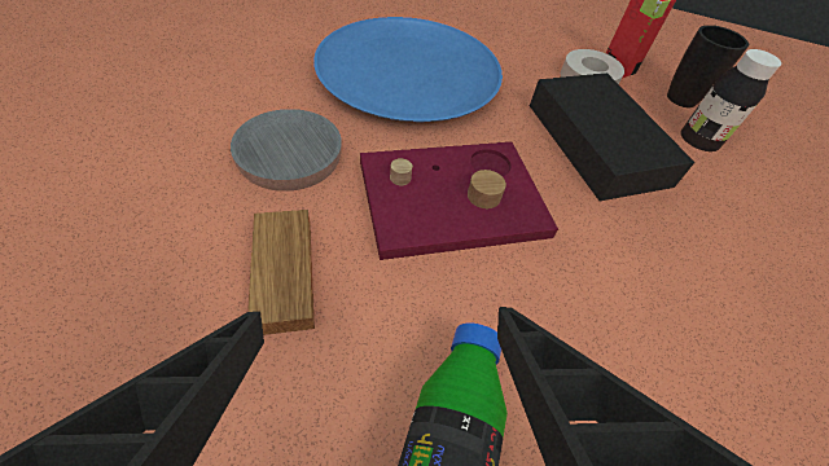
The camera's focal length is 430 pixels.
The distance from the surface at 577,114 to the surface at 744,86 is 15 cm.
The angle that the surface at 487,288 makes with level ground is 0°.
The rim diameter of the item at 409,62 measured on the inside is 20 cm.
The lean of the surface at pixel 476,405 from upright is 80°.
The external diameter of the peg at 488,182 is 3 cm.
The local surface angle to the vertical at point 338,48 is 69°.
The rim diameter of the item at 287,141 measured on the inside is 9 cm.
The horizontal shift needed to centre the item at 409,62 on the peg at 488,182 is 21 cm.
